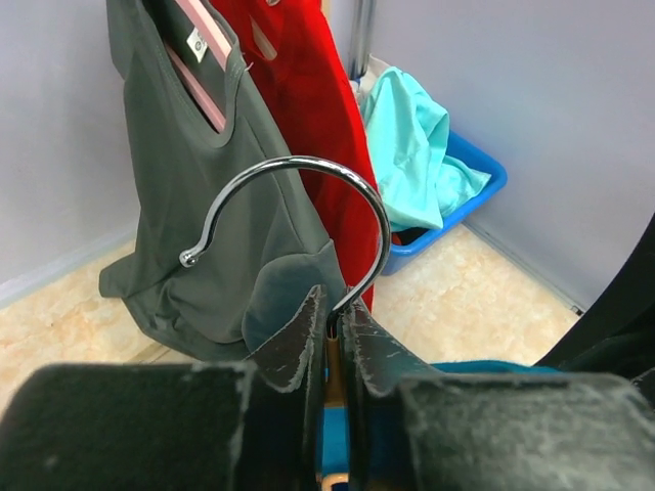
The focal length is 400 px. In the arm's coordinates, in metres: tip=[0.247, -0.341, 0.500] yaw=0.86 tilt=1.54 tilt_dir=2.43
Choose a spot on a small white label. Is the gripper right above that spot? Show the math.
Small white label: at (191, 41)
Spot straight below the gripper: (317, 486)
Offset right in the picture ≈ -0.112 m
Offset up in the picture ≈ 0.239 m
Picture right, in the arm's axes = (cos(yaw), sin(yaw)) = (cos(0.86), sin(0.86)) = (0.652, 0.758)
Picture up, in the arm's axes = (-sin(yaw), cos(yaw)) = (-0.758, 0.652)
Move = offset right · picture right + offset up · picture up = -0.112 · (0.652, 0.758) + 0.239 · (-0.758, 0.652) = (-0.254, 0.071) m
Target = tip + move = (0.247, -0.341) + (-0.254, 0.071) = (-0.007, -0.270) m
Length of the move = √((-0.254)² + 0.071²) = 0.264 m
Lined up (within 0.02 m)? 0.264 ≥ 0.02, so no
